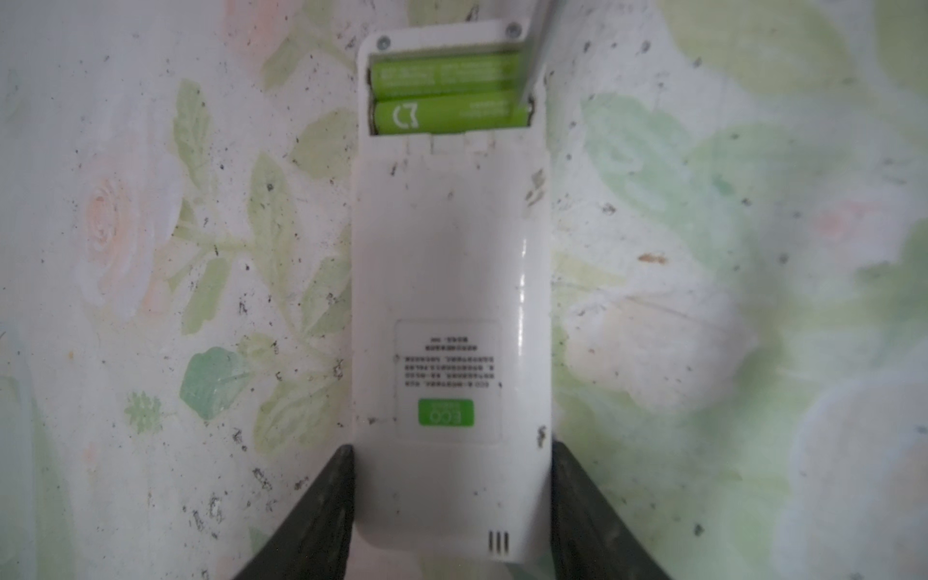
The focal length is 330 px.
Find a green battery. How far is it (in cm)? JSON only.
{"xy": [478, 111], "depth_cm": 8.8}
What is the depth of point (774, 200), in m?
0.078
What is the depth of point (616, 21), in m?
0.091
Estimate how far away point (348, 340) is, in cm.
12.6
